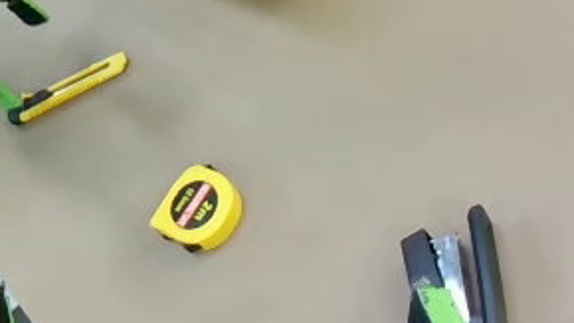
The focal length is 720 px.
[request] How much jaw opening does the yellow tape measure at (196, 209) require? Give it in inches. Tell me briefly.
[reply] It measures about 2.4in.
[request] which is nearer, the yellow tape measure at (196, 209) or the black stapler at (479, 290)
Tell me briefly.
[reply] The black stapler is in front.
